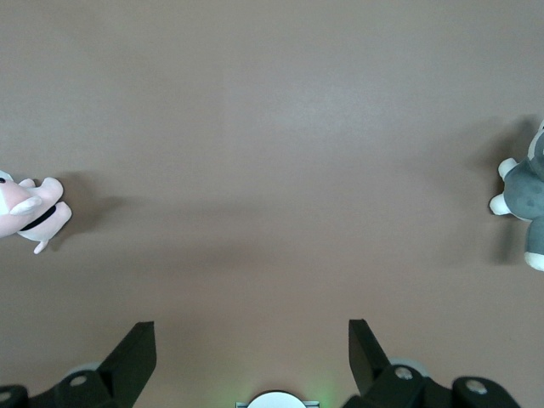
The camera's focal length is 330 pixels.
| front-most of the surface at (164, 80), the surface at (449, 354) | The surface at (164, 80). |
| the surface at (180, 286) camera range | 68.1 cm. |
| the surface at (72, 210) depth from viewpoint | 65.4 cm. |
